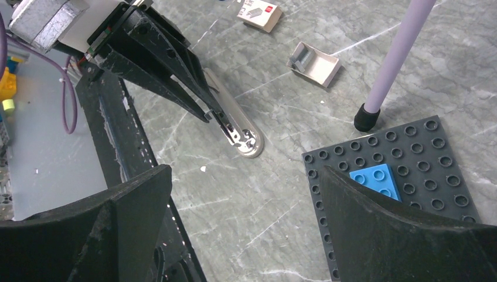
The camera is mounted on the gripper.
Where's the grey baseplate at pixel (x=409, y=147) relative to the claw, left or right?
right
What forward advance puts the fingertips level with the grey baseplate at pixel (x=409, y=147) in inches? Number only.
2.3
